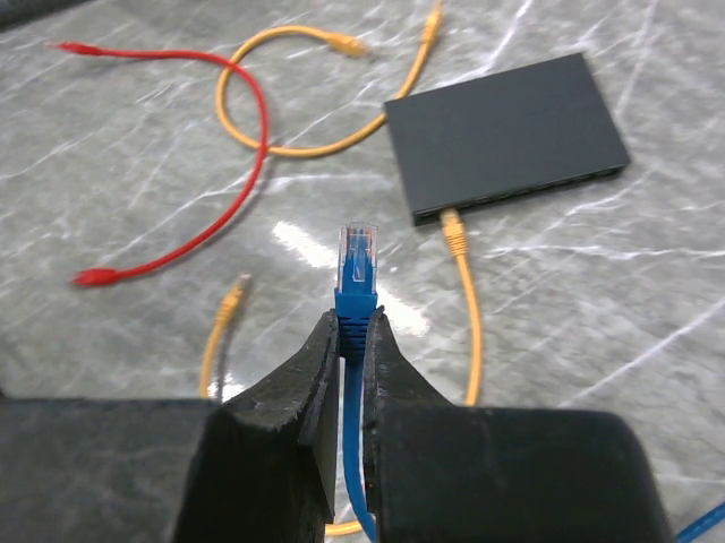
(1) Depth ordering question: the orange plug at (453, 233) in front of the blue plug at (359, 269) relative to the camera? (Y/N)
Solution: N
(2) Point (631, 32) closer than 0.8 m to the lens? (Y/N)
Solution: Y
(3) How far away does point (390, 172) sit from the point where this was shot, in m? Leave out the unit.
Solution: 0.356
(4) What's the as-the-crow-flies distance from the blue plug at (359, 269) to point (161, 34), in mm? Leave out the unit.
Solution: 436
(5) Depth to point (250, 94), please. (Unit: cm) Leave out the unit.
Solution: 40.0
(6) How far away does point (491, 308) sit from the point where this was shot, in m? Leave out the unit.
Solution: 0.312
